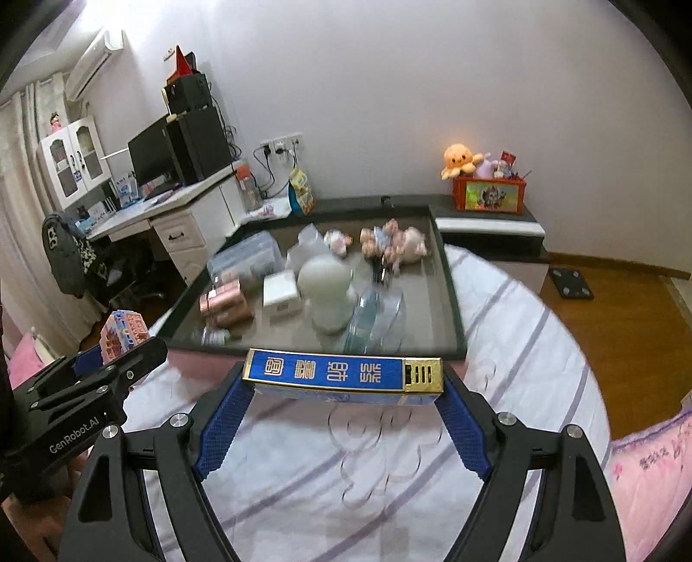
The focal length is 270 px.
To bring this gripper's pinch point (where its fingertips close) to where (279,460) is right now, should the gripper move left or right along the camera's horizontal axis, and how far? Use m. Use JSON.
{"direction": "left", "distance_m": 0.048}

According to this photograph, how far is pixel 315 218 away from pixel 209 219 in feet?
3.218

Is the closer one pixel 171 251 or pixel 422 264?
pixel 422 264

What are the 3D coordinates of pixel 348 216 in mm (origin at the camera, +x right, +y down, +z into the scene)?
(11, -109, 353)

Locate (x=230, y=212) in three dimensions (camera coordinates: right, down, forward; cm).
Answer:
(-56.9, -43.1, 124.5)

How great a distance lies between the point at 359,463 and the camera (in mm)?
165

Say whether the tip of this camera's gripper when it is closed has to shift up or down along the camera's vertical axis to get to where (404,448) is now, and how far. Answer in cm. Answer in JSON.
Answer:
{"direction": "down", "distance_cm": 7.3}

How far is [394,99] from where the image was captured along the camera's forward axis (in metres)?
0.966

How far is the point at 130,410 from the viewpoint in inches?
8.47

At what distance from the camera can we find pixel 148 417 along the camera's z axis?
0.686 feet

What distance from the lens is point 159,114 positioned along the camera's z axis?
1.135m

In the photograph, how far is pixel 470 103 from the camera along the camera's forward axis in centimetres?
88.4

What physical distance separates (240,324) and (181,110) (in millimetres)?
1268

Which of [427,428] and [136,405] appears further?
[136,405]

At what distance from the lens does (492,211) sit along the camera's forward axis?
3.326 ft

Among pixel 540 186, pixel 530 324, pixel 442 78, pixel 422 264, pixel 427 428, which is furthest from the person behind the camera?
pixel 540 186

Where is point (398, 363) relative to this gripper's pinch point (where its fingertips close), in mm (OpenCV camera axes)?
(21, -11, -32)

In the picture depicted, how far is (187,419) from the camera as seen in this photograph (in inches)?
2.57

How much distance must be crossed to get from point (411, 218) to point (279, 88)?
1223 millimetres

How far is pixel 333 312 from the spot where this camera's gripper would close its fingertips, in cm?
12.2

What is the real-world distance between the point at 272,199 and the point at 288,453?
4.772ft

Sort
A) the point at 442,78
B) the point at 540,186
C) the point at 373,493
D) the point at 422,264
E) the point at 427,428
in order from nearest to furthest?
1. the point at 373,493
2. the point at 427,428
3. the point at 422,264
4. the point at 442,78
5. the point at 540,186

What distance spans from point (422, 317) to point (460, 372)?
96mm

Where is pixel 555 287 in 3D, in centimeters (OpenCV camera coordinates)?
(117.7, -4.9, 111.9)

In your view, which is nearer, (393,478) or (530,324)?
(393,478)

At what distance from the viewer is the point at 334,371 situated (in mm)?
95
